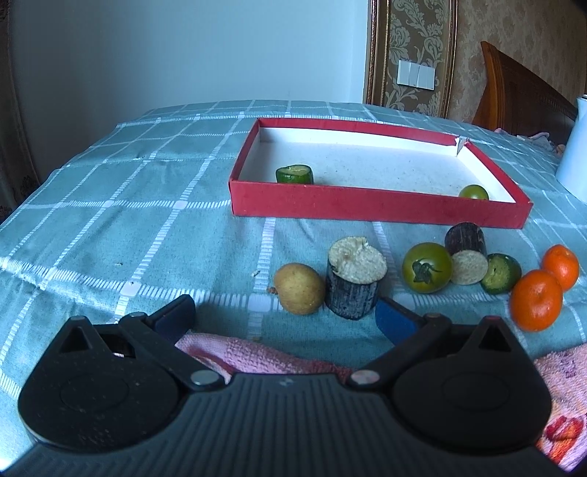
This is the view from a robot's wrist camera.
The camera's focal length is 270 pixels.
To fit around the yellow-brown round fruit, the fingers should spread one inch.
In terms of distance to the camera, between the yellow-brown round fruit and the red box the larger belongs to the red box.
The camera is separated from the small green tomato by eight inches.
